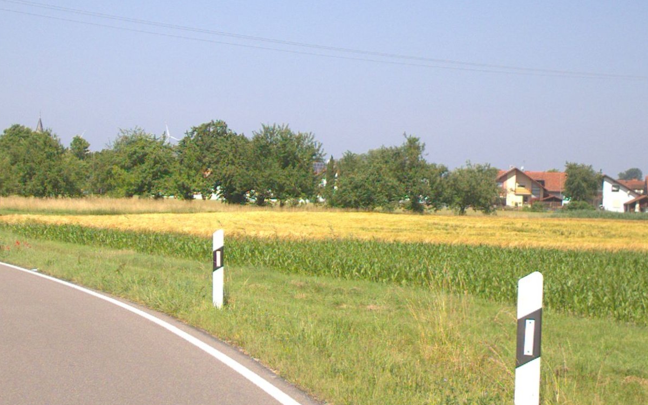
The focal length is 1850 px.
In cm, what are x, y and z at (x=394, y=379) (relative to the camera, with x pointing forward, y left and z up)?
(1448, -55, -138)

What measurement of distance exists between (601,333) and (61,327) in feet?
39.8

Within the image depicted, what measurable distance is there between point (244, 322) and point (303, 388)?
5.65 meters

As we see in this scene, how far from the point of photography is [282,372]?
51.2ft

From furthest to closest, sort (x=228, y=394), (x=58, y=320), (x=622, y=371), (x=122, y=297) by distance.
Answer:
(x=122, y=297) → (x=622, y=371) → (x=58, y=320) → (x=228, y=394)

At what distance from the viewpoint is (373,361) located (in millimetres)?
16958

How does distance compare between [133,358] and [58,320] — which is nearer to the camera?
[133,358]

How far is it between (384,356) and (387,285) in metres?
25.3

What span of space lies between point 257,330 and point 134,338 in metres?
1.27

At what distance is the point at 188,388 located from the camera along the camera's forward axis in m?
14.1

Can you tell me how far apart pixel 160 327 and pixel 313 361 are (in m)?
4.94

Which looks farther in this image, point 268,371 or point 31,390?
point 268,371

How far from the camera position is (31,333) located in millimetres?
19523

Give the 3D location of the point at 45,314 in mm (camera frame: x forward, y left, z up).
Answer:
(22269, 3376, -1348)

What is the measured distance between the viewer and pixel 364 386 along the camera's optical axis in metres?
14.2

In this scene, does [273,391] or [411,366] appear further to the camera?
[411,366]

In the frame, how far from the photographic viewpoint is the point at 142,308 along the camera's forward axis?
23.5 meters

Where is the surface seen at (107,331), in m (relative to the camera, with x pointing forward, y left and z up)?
(19.66, 2.31, -1.37)

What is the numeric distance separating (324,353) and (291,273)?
99.7 feet

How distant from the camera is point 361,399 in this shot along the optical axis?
13035mm

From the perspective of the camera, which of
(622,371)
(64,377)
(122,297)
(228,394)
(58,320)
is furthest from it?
(122,297)

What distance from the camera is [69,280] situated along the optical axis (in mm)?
30453

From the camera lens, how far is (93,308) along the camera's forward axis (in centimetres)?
2346
